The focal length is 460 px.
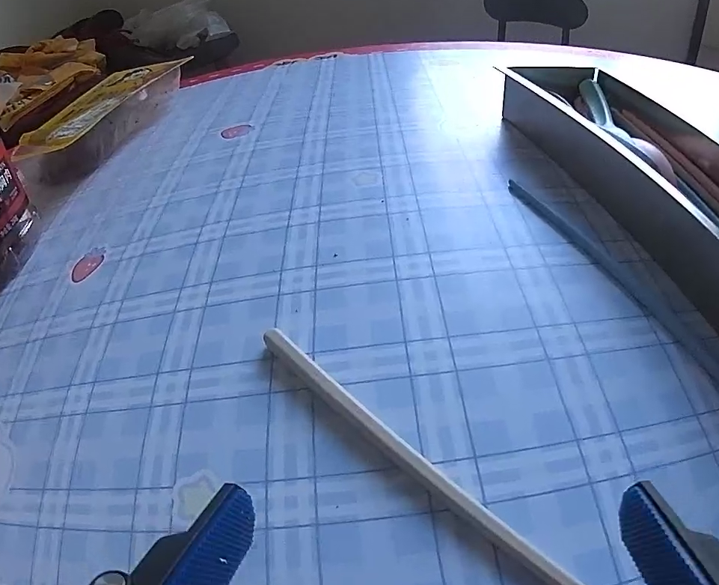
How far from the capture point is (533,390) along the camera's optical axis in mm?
150

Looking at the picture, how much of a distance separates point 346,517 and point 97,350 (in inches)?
5.68

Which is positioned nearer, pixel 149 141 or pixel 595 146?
pixel 595 146

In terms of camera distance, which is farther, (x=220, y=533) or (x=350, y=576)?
(x=350, y=576)

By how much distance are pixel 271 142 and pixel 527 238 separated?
0.197 m

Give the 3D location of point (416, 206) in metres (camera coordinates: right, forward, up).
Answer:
(0.029, 0.237, 0.045)

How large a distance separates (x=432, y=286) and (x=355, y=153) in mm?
134

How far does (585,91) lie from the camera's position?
11.74 inches

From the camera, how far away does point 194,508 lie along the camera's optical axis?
0.134 metres

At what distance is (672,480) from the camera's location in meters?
0.116

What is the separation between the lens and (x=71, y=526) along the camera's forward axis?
0.431 feet

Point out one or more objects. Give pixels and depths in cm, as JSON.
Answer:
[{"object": "dark blue chopstick", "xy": [557, 218], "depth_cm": 21.5}, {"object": "blue checked tablecloth", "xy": [407, 240], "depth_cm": 21.7}, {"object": "white chopstick", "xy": [438, 480], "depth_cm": 12.7}]

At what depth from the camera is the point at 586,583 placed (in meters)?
0.100

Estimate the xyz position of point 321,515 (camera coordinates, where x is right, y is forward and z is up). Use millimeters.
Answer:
(-13, 128, -66)

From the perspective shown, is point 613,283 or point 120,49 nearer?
point 613,283

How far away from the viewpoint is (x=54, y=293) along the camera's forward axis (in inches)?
9.17

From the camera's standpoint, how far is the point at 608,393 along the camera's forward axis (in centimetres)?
14.4

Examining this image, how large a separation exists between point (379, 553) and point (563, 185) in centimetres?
21.8
